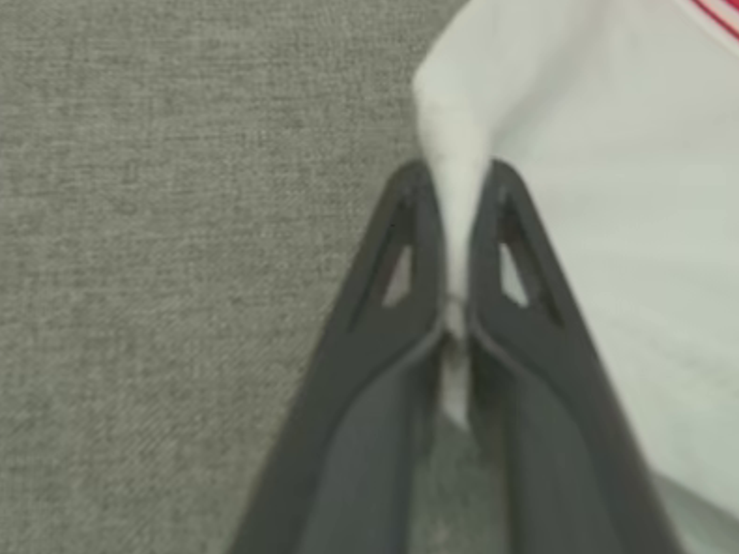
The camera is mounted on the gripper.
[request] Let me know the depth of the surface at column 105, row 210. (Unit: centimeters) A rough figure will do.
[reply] Maybe 14 cm.
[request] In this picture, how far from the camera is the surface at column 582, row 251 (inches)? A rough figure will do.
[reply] Around 6 in.
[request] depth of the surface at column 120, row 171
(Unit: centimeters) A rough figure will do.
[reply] Roughly 15 cm from the viewpoint.
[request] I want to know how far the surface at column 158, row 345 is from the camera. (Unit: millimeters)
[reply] The surface at column 158, row 345 sits about 133 mm away.
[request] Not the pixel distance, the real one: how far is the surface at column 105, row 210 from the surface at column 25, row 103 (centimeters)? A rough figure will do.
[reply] approx 3 cm
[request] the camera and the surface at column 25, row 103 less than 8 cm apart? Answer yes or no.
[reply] No.
